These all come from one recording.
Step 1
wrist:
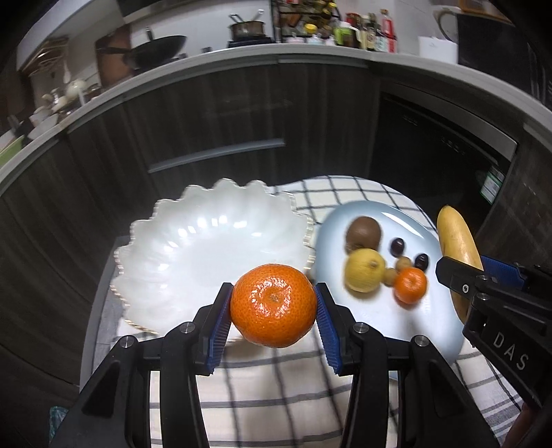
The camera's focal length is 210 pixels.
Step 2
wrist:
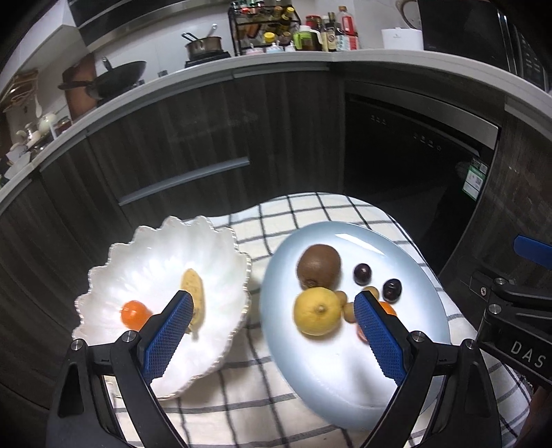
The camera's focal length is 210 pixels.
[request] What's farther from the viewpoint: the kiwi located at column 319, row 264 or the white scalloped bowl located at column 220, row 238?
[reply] The white scalloped bowl.
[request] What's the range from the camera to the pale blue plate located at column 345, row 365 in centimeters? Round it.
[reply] About 20 centimeters.
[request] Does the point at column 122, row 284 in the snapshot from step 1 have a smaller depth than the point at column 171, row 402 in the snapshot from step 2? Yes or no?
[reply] No.
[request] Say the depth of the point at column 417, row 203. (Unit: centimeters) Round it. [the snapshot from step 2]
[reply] About 51 centimeters.
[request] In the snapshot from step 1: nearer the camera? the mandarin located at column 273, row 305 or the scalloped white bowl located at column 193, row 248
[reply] The mandarin.
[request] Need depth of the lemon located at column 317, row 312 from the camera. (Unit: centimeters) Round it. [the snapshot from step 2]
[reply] About 19 centimeters.
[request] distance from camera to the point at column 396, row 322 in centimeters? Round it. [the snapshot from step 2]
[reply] About 7 centimeters.
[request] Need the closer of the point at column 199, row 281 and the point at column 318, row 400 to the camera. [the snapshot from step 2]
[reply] The point at column 318, row 400.
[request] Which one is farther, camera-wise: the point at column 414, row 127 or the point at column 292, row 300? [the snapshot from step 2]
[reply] The point at column 414, row 127.
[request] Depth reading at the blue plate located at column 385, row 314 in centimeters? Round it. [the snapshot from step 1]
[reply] About 24 centimeters.
